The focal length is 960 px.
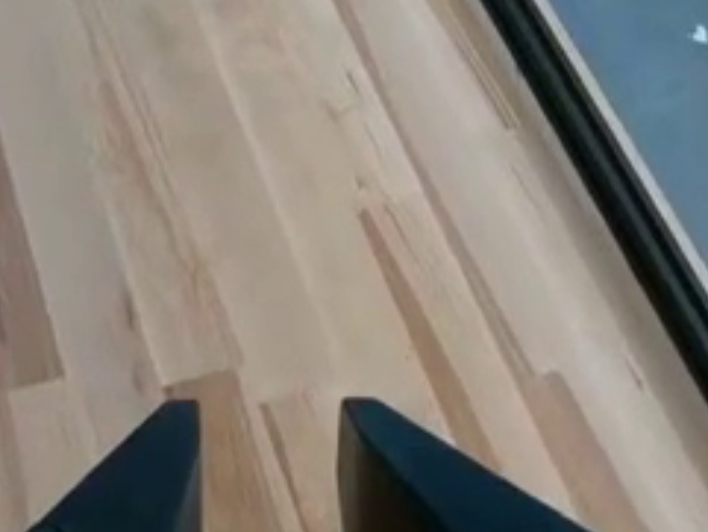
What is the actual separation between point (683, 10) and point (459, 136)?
158.2cm

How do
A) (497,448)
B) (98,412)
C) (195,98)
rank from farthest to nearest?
(195,98), (497,448), (98,412)

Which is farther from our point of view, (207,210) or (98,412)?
(207,210)

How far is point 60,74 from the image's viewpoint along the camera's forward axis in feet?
1.769

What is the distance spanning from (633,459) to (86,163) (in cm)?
32.9

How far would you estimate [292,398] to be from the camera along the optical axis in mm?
486

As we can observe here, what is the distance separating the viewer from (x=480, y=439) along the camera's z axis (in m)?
0.502

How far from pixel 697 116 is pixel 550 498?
4.996 ft

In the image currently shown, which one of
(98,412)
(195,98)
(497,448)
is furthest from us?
(195,98)

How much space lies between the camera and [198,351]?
1.588ft

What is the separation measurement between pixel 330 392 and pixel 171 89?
20.2cm

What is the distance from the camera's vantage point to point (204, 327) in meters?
0.491

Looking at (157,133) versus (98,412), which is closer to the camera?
(98,412)

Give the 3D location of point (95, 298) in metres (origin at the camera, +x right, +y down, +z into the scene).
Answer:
(-0.135, 0.017, 0.482)

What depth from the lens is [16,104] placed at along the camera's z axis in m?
0.523

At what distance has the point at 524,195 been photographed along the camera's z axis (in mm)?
579

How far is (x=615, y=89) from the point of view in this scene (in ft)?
6.101

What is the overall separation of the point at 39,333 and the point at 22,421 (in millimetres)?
47

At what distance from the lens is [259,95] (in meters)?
0.567

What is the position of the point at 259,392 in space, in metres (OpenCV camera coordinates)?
(-0.049, 0.064, 0.483)

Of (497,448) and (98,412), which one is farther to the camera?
(497,448)

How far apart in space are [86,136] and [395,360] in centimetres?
21.0

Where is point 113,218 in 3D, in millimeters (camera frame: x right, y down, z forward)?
(-131, -26, 506)
